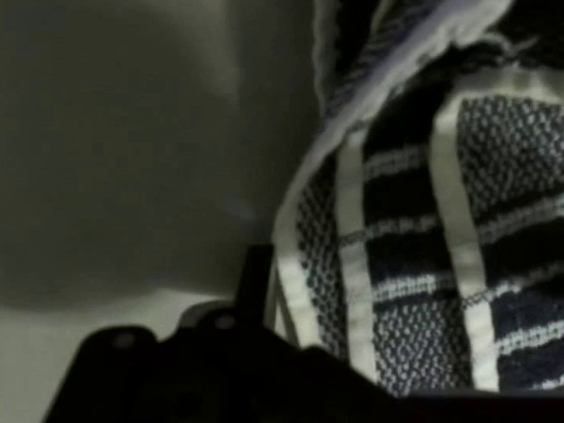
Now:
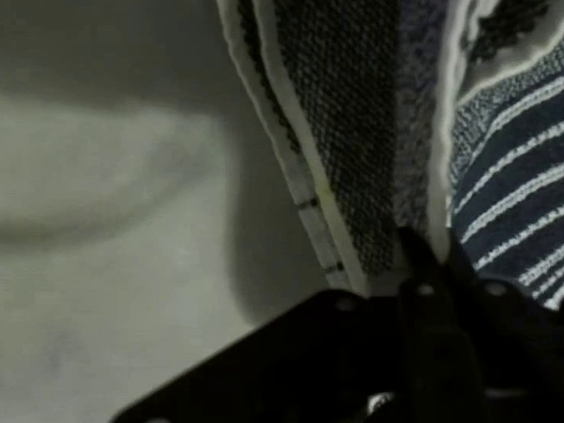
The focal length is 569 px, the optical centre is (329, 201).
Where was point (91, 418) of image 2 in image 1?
out of view
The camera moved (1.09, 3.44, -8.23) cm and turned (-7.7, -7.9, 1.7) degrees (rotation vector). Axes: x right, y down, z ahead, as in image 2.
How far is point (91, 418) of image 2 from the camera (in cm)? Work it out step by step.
In image 1: out of view, so can't triangulate
Depth ~ 29.4 cm
